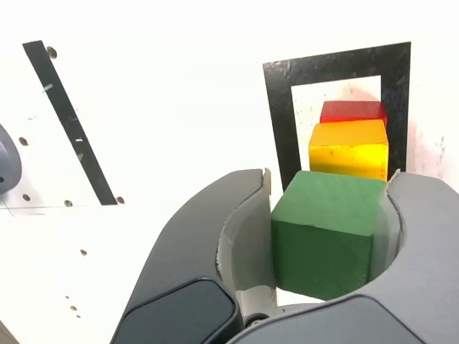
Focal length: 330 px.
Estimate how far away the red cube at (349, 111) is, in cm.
20.6
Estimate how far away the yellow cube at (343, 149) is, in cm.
16.3
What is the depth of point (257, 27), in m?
0.222
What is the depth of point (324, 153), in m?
0.171
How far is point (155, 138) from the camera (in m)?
0.282
